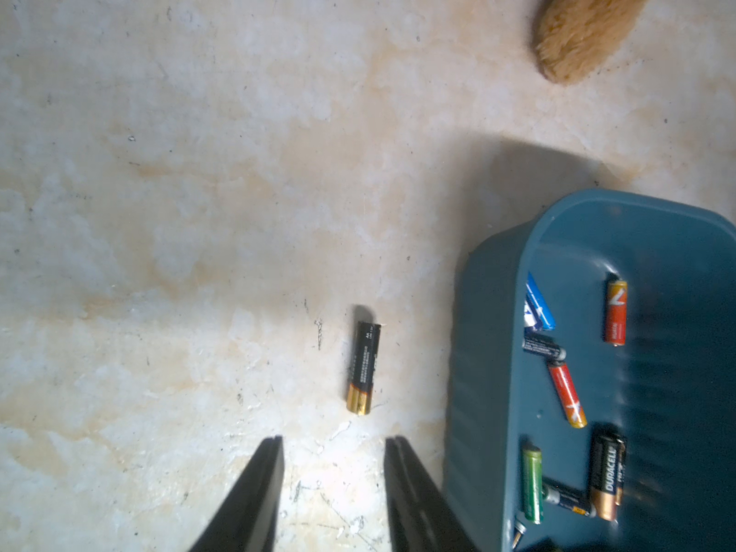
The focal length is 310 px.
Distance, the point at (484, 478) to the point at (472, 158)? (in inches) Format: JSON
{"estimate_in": 7.0}

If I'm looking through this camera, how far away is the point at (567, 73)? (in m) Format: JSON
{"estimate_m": 0.223}

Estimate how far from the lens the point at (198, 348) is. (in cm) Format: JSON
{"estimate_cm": 16.1}

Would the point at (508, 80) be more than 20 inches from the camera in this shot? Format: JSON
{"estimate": false}

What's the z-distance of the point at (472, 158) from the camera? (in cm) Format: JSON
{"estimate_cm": 21.6}

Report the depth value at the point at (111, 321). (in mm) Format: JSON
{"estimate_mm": 149}

